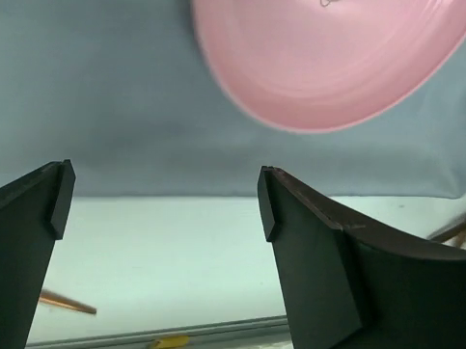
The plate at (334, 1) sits one hundred sixty-four millimetres from the gripper's fingertips.
